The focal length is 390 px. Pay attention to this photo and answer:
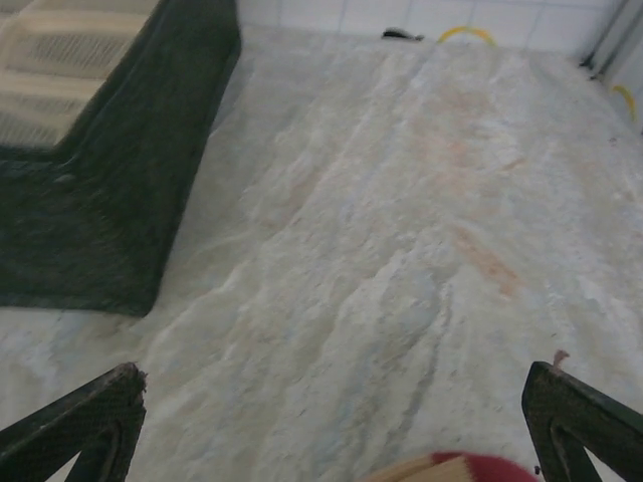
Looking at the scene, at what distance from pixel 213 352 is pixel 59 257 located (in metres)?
0.079

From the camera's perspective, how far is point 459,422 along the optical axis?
0.590 ft

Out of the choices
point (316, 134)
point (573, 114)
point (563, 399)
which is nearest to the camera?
point (563, 399)

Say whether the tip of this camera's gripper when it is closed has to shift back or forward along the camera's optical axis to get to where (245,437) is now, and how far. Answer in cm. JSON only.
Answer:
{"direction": "forward", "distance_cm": 7.3}

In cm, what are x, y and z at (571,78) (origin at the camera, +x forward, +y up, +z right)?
(40.4, 16.9, 25.6)

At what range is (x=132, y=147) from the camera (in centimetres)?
16.1

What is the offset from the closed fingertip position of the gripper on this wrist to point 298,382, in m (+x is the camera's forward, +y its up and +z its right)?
(0.090, -0.032, -0.015)

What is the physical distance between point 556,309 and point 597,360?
3.2cm

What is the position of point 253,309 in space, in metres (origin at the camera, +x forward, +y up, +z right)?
(0.207, -0.036, -0.038)

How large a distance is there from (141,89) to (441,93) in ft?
0.919

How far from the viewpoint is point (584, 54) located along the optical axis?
48.1 cm

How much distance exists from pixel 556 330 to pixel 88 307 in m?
0.248

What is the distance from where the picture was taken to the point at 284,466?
0.533 feet

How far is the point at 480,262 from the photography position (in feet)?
0.789

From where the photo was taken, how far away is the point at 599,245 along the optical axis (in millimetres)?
258

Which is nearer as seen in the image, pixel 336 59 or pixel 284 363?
pixel 284 363

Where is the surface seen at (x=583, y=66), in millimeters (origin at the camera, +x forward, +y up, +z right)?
(463, 209, 307)

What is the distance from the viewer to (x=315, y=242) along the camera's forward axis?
23.9 cm

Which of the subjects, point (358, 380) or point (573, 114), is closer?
point (358, 380)

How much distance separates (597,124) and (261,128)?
0.990 feet

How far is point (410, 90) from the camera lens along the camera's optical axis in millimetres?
359

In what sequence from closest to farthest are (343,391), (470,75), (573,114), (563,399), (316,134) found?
(563,399), (343,391), (316,134), (573,114), (470,75)

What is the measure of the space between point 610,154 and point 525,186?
0.103 metres

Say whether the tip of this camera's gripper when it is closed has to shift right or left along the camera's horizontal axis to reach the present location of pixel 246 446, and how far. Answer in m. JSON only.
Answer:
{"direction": "left", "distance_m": 0.036}

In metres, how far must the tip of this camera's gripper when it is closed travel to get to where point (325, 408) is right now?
0.093

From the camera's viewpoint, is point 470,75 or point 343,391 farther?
point 470,75

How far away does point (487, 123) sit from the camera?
0.338 meters
